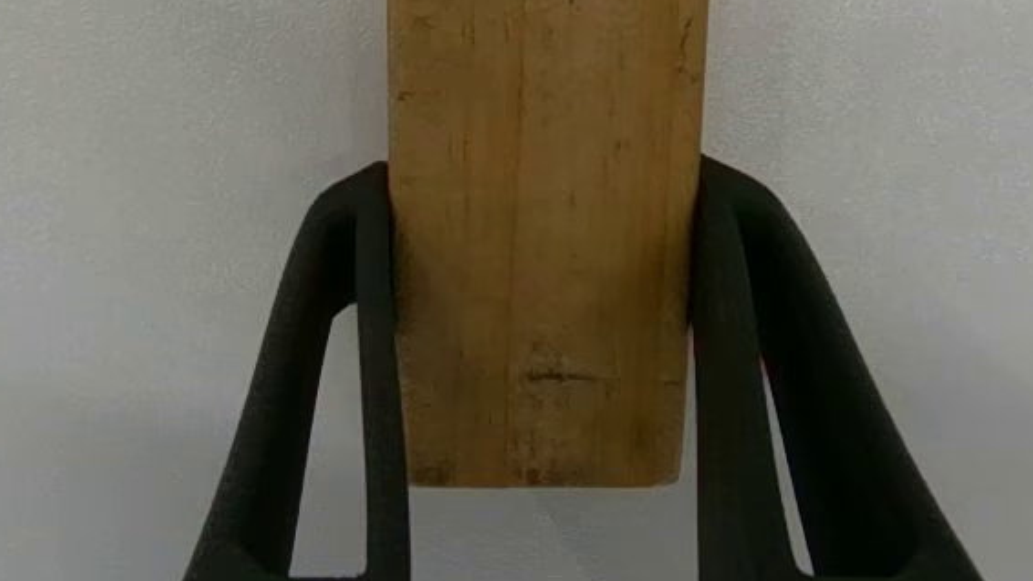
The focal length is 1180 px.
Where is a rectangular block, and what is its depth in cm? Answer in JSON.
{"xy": [548, 176], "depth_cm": 12.2}
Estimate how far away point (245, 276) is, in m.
0.154
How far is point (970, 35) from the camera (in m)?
0.148
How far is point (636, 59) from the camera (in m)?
0.119
